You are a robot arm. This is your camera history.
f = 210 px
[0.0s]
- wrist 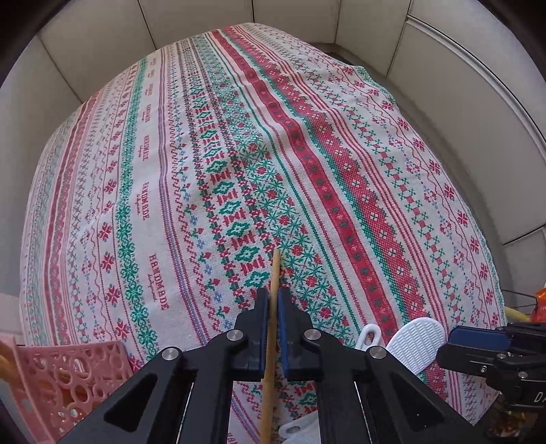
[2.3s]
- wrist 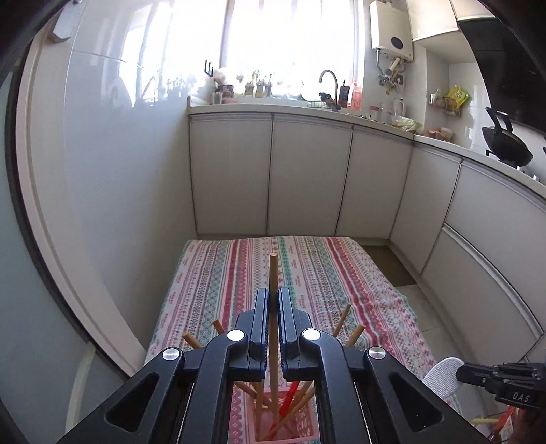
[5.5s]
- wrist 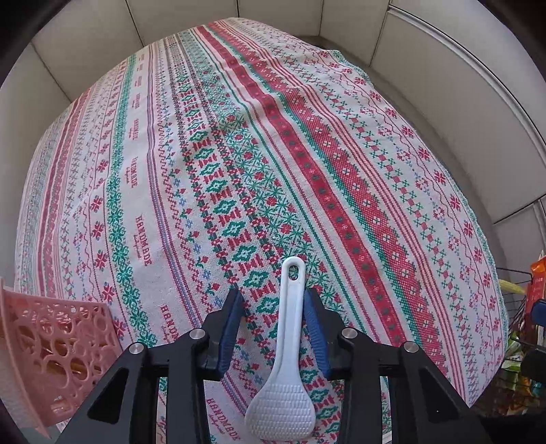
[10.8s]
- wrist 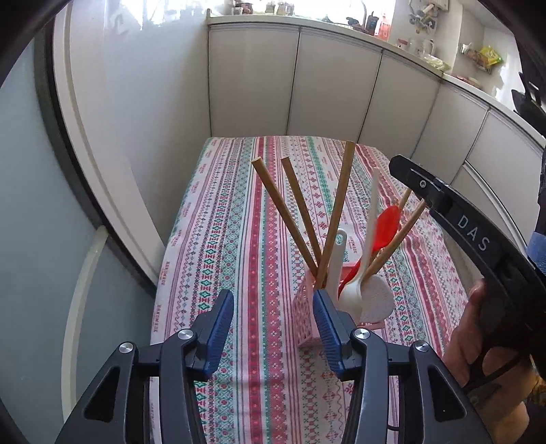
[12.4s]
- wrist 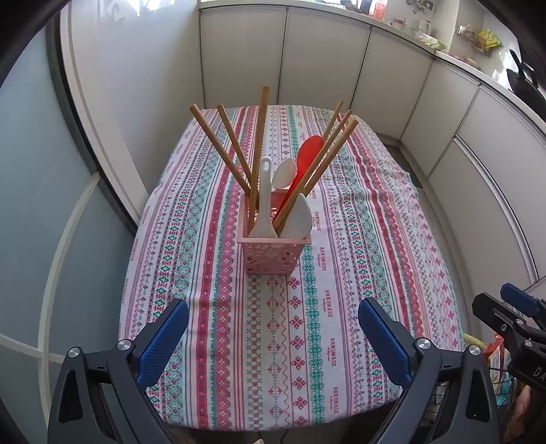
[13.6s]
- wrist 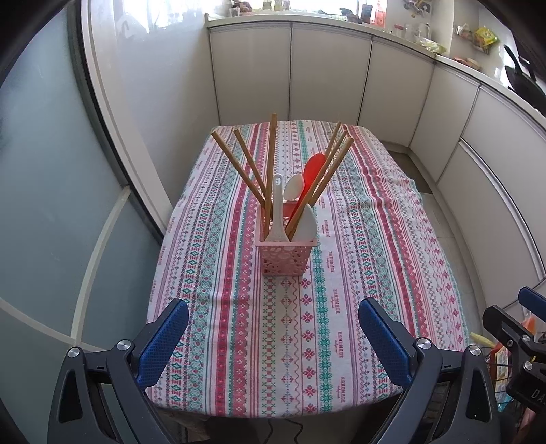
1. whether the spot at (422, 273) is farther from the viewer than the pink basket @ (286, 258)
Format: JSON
{"result": true}
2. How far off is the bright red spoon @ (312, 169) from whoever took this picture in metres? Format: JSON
{"result_m": 0.260}
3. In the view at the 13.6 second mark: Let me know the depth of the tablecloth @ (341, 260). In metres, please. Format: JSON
{"result_m": 0.359}
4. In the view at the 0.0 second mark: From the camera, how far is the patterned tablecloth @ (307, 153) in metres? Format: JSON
{"result_m": 0.155}
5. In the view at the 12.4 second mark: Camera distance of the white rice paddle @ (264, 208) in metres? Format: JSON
{"result_m": 0.245}
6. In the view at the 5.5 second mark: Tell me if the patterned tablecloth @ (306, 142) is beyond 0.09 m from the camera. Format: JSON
{"result": true}
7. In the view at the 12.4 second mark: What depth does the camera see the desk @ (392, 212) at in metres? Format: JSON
{"result_m": 0.388}
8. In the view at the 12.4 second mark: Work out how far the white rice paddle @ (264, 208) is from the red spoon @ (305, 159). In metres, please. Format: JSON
{"result_m": 0.075}
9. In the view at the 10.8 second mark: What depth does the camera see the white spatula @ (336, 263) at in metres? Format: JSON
{"result_m": 0.198}
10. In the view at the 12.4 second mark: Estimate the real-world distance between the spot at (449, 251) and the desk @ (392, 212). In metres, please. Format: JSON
{"result_m": 0.704}
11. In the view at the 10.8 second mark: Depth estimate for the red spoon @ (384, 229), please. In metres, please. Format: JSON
{"result_m": 0.183}
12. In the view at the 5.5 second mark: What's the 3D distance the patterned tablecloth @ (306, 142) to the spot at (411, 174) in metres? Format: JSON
{"result_m": 0.097}
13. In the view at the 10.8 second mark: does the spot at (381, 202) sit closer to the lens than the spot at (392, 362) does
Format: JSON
{"result": false}
